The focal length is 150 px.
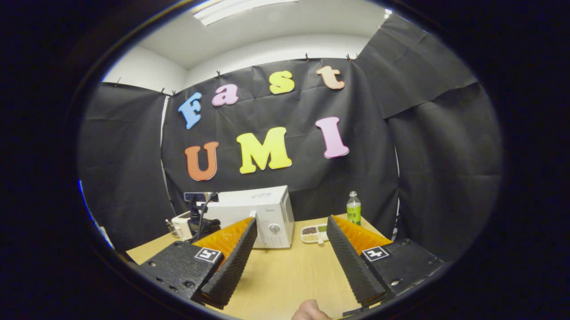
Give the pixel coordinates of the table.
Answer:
(289,275)

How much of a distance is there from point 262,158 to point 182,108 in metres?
0.915

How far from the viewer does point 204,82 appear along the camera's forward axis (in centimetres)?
94.9

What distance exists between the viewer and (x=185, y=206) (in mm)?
896

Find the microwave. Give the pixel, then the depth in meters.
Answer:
(267,213), 0.478 meters

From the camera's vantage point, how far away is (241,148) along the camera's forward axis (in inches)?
36.76

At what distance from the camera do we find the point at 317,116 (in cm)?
90.4

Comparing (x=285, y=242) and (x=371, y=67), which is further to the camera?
(x=371, y=67)

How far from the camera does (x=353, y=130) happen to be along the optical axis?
874 millimetres

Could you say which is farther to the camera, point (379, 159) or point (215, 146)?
point (215, 146)

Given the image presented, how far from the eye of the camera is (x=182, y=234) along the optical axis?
455 millimetres

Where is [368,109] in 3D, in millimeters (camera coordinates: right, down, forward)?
(605, -440, 853)

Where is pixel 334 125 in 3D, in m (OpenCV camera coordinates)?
(0.326, -0.281, 0.879)

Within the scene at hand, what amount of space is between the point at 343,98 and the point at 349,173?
1.980ft

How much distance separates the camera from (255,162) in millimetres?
922

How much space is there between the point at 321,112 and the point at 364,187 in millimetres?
654

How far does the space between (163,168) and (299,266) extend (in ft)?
4.121

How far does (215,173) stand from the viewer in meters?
0.912
